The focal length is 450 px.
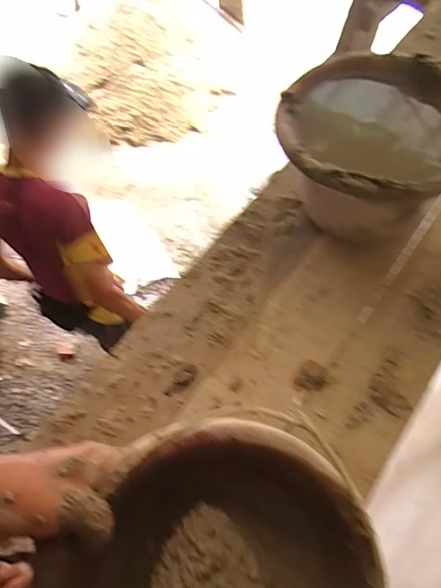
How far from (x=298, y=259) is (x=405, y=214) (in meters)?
0.16

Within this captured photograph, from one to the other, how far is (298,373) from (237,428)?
0.22 metres

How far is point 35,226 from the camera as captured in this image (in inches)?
54.60

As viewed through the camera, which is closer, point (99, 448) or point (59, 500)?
point (59, 500)

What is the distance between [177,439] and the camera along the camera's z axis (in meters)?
0.33

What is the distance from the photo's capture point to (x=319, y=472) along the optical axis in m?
0.34

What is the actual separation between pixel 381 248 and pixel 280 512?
385 millimetres

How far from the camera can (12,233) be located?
56.77 inches

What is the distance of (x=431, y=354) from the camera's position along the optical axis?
563 mm

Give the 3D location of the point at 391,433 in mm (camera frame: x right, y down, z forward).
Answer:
(204, 166, 516)

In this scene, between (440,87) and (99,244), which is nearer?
(440,87)

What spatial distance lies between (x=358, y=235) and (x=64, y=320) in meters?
1.34

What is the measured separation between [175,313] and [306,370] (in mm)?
190

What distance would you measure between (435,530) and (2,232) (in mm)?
1513

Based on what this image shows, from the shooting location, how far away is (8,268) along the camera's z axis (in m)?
1.64

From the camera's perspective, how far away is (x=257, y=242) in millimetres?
656

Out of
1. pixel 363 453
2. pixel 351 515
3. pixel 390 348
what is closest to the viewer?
pixel 351 515

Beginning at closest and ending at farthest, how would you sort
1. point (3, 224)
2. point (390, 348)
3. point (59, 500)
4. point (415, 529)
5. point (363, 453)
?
point (59, 500) < point (363, 453) < point (390, 348) < point (415, 529) < point (3, 224)

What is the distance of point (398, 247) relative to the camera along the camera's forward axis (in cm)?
61.6

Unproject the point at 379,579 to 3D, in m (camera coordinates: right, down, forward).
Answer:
(0.116, 0.209, 0.313)

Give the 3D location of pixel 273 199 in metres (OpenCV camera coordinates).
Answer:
(0.081, -0.141, 0.681)

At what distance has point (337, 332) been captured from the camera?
576 mm

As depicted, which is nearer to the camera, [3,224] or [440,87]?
[440,87]
